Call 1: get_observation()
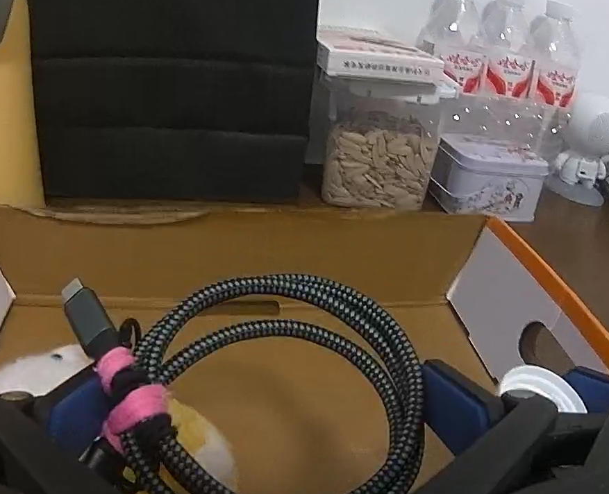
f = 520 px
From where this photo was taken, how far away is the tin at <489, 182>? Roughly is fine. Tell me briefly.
Around 47 centimetres.
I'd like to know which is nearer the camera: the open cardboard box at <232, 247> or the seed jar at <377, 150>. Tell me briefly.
The closer one is the open cardboard box.
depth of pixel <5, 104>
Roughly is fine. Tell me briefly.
It's 29 centimetres away.
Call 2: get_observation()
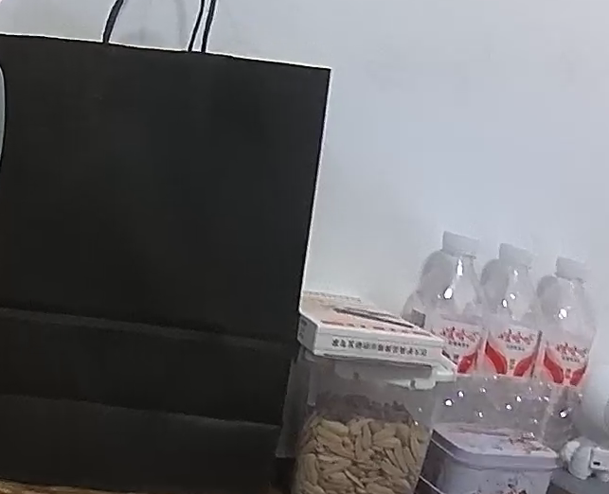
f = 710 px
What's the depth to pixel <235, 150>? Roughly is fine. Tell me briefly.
Its depth is about 50 centimetres.
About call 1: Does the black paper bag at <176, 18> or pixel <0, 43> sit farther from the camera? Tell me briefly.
The black paper bag at <176, 18>, it's more distant.
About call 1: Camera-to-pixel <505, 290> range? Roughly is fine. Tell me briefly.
Depth: 29 centimetres.
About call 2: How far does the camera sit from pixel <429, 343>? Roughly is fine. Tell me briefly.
It's 49 centimetres away.
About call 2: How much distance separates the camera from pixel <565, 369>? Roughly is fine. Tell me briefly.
Roughly 64 centimetres from the viewpoint.
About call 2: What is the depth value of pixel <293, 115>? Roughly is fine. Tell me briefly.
I'd say 50 centimetres.
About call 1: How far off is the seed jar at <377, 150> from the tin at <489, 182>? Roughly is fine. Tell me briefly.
Approximately 11 centimetres.
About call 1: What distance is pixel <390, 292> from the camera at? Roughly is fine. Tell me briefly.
34 centimetres from the camera.
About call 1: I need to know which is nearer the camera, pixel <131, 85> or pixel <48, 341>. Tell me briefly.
Pixel <48, 341> is in front.
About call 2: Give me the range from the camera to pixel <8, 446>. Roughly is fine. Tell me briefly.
Maybe 46 centimetres.
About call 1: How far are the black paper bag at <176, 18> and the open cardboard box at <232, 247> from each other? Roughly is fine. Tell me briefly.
That's roughly 21 centimetres.
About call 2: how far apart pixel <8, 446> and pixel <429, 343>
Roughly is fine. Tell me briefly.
31 centimetres or so.
